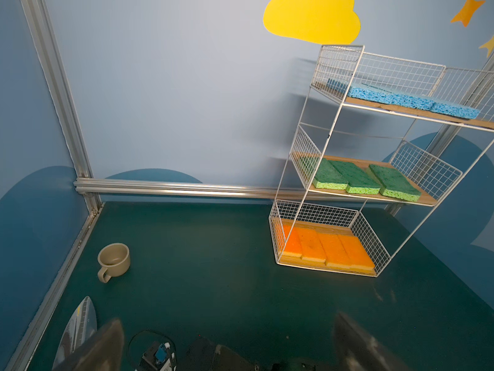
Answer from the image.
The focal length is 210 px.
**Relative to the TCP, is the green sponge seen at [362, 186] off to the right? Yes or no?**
yes

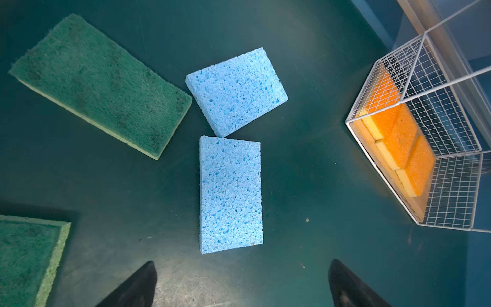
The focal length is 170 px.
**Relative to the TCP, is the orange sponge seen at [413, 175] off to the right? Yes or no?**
yes

